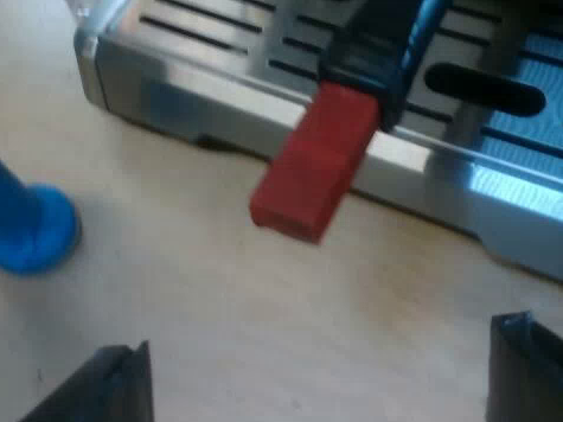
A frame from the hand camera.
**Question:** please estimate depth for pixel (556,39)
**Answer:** 34.2 cm

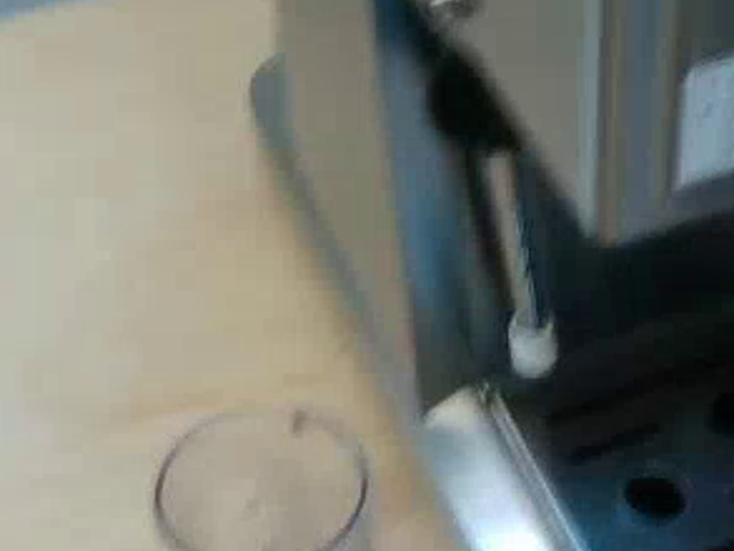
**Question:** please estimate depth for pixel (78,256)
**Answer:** 59.0 cm

